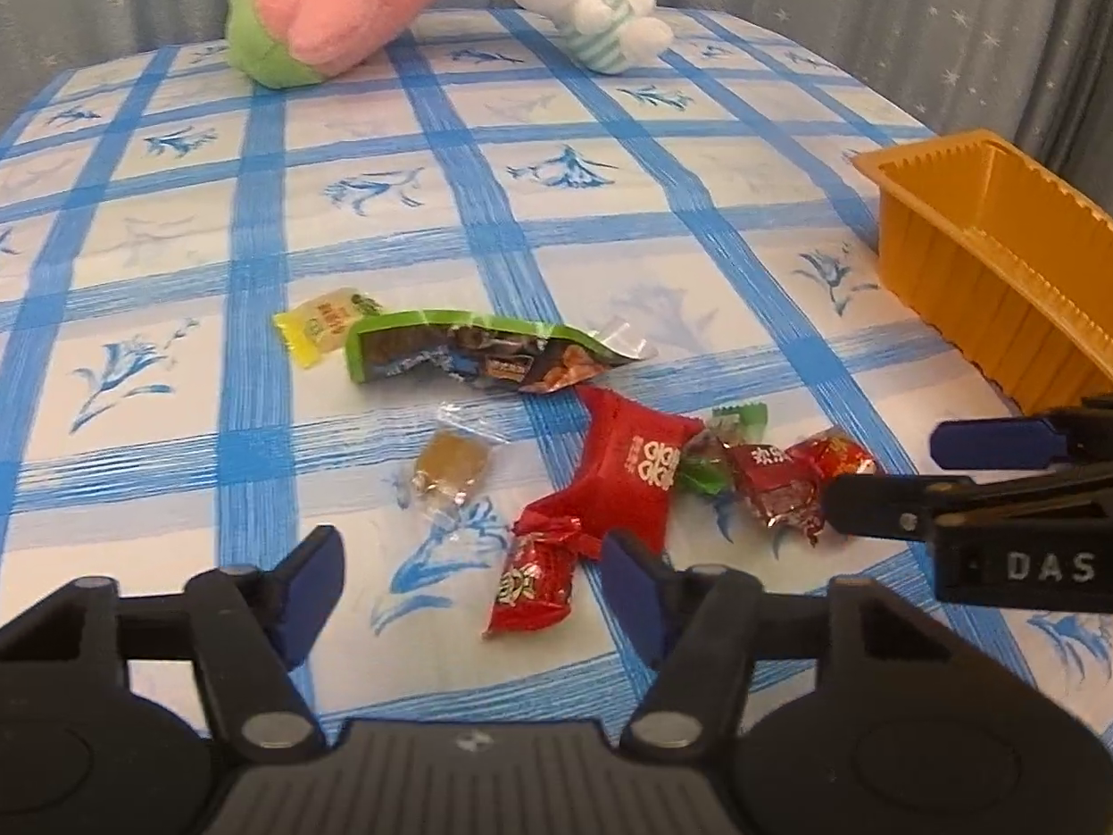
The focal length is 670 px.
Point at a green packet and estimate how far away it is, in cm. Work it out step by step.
Position in the image: (473, 346)
Edge pixels: (346, 342), (633, 360)
Size in the image = sqrt((633 - 346)**2 + (360 - 342)**2) = 288 px
Actual size ~ 10.4 cm
Distance = focal length * actual size / size in the image = 670 * 10.4 / 288 = 24.2 cm
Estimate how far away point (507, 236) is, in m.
0.327
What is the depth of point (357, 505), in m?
0.219
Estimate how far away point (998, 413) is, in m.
0.250
